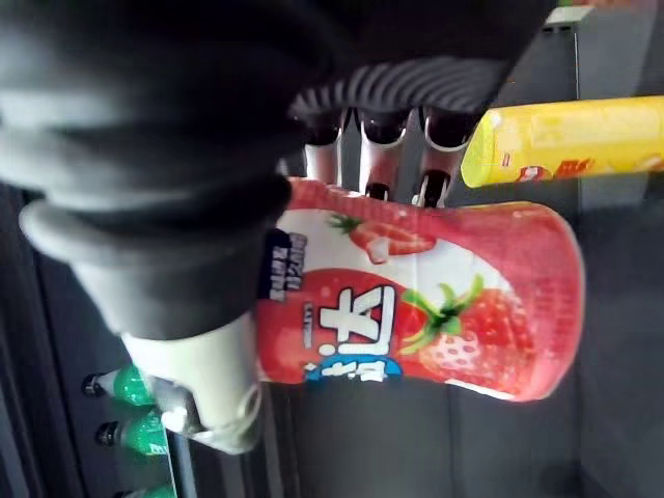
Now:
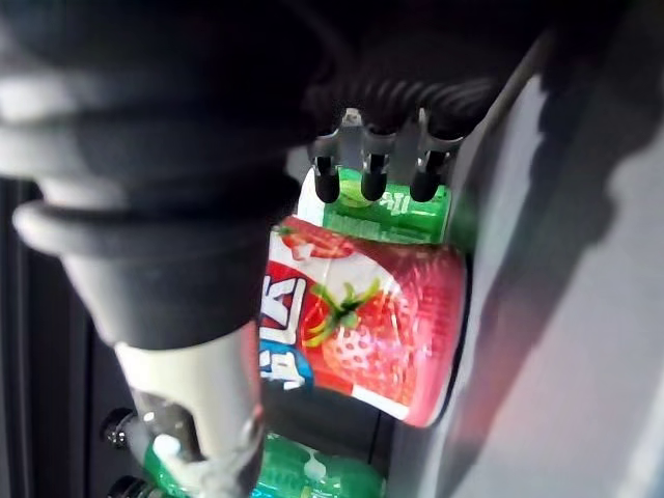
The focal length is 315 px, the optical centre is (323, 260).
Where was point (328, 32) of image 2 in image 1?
on the gripper
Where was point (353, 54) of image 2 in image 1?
on the gripper
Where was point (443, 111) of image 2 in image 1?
on the gripper
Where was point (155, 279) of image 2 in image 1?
on the gripper
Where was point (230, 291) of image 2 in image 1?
on the gripper
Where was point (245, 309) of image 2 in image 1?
on the gripper
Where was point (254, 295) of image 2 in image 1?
on the gripper
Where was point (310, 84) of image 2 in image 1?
on the gripper
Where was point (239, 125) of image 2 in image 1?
on the gripper
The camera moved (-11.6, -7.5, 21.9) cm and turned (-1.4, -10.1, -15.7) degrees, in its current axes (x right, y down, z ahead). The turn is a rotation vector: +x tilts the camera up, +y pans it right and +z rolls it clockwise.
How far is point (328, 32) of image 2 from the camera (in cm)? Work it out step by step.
Match in image 1: it moves with the camera, so can't triangulate
Estimated depth ≈ 5.3 cm
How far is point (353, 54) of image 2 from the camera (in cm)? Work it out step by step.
Match in image 1: it moves with the camera, so can't triangulate
Estimated depth ≈ 6.3 cm
